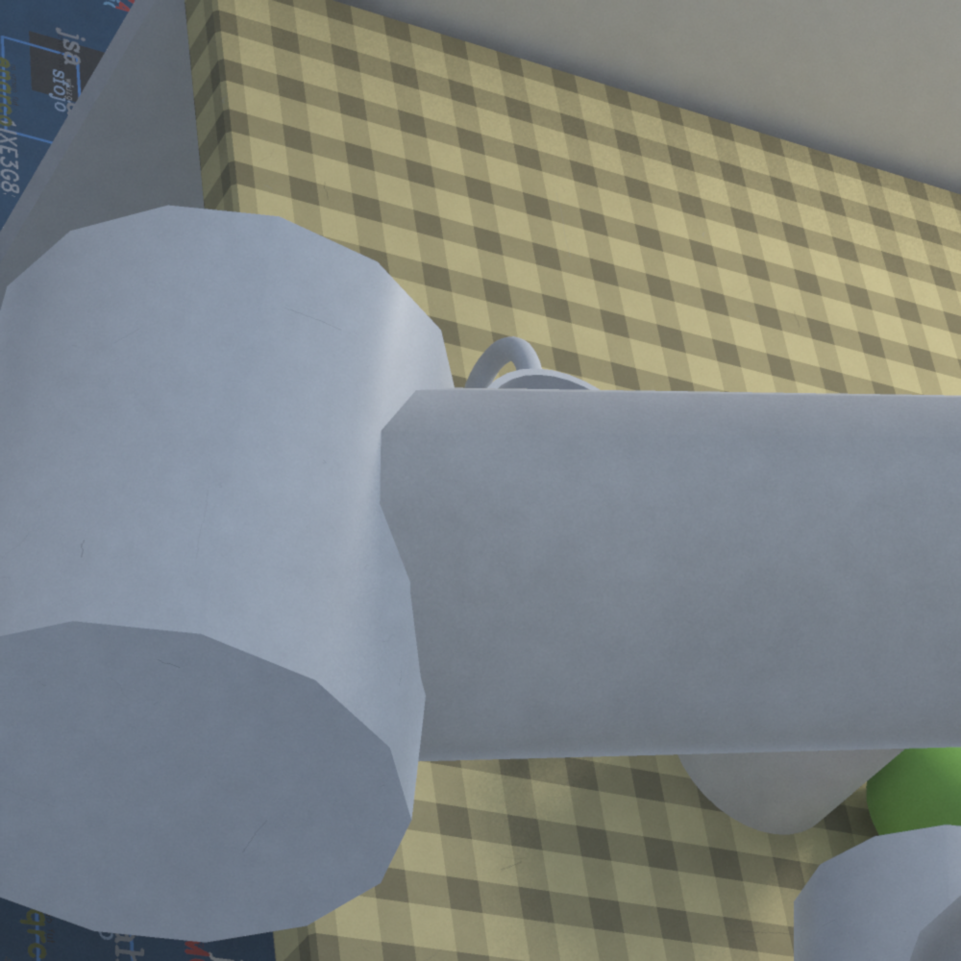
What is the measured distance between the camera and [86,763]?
1.613 ft

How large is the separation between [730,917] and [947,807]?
0.326 ft

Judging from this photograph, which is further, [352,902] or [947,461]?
[352,902]

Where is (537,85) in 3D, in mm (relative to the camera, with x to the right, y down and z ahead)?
(28, -191, 1317)

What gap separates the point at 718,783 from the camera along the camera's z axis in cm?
108.8

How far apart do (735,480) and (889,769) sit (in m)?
0.593

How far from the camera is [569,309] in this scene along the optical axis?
1.230m

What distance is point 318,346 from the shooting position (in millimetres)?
517

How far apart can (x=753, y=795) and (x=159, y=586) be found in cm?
64.5

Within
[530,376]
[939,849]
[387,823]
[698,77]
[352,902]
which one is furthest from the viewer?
[698,77]

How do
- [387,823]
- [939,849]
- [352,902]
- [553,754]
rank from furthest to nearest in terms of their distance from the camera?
[352,902] > [939,849] > [553,754] > [387,823]

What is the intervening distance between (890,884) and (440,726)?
1.028 feet

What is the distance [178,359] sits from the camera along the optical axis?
50.5 centimetres

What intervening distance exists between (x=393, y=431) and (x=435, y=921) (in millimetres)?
501

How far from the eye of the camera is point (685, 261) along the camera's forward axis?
4.243ft

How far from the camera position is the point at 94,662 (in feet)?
1.541

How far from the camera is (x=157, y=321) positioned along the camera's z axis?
511 millimetres

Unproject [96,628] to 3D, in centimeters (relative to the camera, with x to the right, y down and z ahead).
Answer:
(-6.5, 2.5, 46.3)

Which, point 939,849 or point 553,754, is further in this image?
point 939,849

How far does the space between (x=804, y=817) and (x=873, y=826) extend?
51mm

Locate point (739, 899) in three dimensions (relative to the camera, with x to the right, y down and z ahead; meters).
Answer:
(0.101, 0.164, 1.070)

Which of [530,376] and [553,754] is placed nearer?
[553,754]

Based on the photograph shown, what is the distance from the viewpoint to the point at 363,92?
1.247 m
